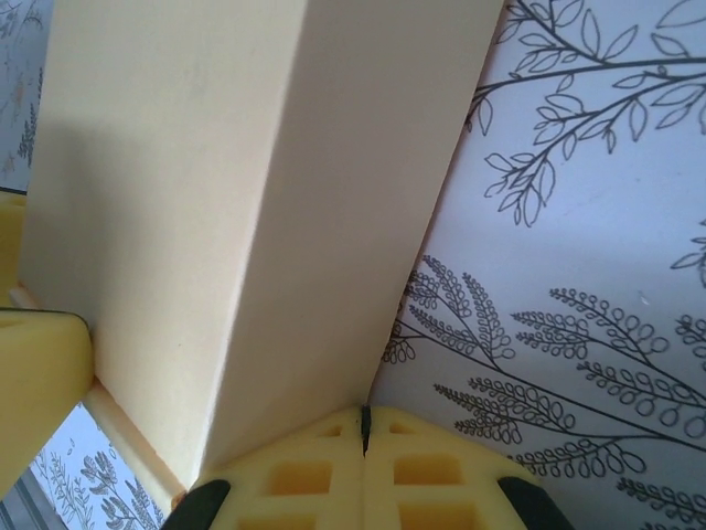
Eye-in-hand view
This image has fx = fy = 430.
Prompt: how far away is pixel (74, 222) from the camera in this shot
In centimeters, please. No need to be exact. Reply in plain English.
Response: It's about 10 centimetres away.

Prompt: Work out how far pixel (74, 222) is from pixel (353, 384). In centimeters, please. No need to be exact. Reply in plain English.
Response: ~8 centimetres

Prompt: Pixel (53, 109) is further than pixel (228, 396) by how much (centimeters)? No need to be exact. Reply in plain English.
Response: Approximately 5 centimetres.

